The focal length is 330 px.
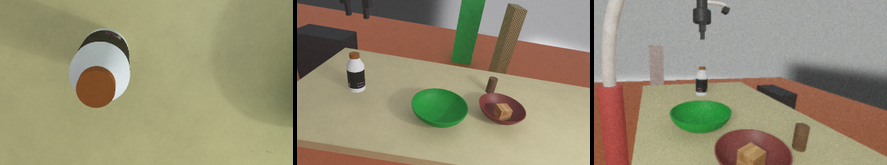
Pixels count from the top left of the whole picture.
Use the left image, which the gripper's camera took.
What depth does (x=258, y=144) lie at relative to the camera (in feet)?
1.369

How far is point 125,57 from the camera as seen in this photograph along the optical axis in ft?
0.929

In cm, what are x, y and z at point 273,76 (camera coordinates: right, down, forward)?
(14.9, -0.7, 39.0)

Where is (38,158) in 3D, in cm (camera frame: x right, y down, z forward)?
(-13.7, 9.6, 40.5)

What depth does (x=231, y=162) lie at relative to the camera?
0.423 metres

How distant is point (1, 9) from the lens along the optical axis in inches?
13.61

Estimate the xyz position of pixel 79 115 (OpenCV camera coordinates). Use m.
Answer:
(-0.082, 0.040, 0.390)

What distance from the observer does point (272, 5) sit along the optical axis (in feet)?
1.194

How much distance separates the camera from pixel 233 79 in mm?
388

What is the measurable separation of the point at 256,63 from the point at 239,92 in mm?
39

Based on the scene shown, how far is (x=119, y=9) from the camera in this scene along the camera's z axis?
1.162 ft

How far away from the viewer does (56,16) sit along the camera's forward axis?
35.2 cm

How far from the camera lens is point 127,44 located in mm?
367
